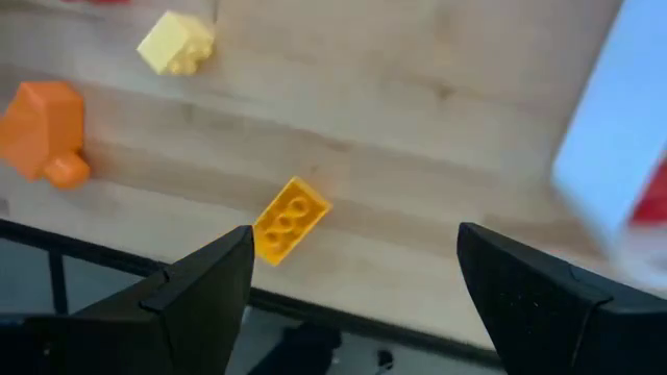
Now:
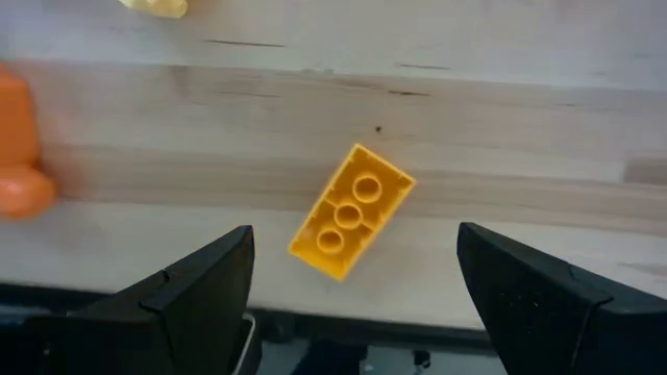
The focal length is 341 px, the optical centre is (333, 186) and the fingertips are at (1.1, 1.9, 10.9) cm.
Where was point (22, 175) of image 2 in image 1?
[70, 160]
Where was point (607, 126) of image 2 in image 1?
[467, 189]
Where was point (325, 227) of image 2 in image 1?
[268, 229]
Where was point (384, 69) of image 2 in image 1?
[321, 129]
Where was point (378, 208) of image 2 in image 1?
[304, 222]
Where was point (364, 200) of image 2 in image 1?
[295, 215]
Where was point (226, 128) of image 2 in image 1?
[213, 149]
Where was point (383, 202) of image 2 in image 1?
[307, 218]
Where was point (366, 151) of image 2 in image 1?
[299, 183]
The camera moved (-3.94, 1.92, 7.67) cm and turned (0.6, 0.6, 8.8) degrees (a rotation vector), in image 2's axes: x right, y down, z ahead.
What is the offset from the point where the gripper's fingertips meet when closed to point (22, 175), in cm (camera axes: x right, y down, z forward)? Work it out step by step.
Same point in image 1: (70, 160)
Lens distortion: small
Corrected for the turn = (70, 160) rotated by (-0.6, -0.6, -8.8) degrees = (64, 205)
Parallax in x = 64 − 22 = 42 px
Pixels from centre = 64 − 333 = -269 px
Depth = (focal length × move right − pixels from centre × move ahead) ÷ parallax = (341 × (-3.94) − (-269) × 7.67) ÷ 42 = (-1343.54 − (-2063.23)) ÷ 42 = 719.69 ÷ 42 = 17.1 cm
Right of the camera ≈ -15.8 cm
Down from the camera ≈ -0.6 cm
Offset = (right, down, depth) − fingertips = (-15.8, -0.6, 17.1) − (1.1, 1.9, 10.9) = (-16.9, -2.5, 6.2) cm
Between the fingers? no
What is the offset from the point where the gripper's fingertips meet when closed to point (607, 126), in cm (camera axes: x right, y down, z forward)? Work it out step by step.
Same point in image 1: (467, 189)
Lens distortion: small
Corrected for the turn = (467, 189) rotated by (-0.6, -0.6, -8.8) degrees = (462, 172)
Parallax in x = 462 − 607 = -145 px
Pixels from centre = 462 − 333 = 129 px
Depth = (focal length × move right − pixels from centre × move ahead) ÷ parallax = (341 × (-3.94) − 129 × 7.67) ÷ (-145) = (-1343.54 − 989.43) ÷ (-145) = -2332.97 ÷ (-145) = 16.1 cm
Right of the camera ≈ 13.1 cm
Down from the camera ≈ -2.9 cm
Offset = (right, down, depth) − fingertips = (13.1, -2.9, 16.1) − (1.1, 1.9, 10.9) = (12.0, -4.8, 5.2) cm
Between the fingers? no
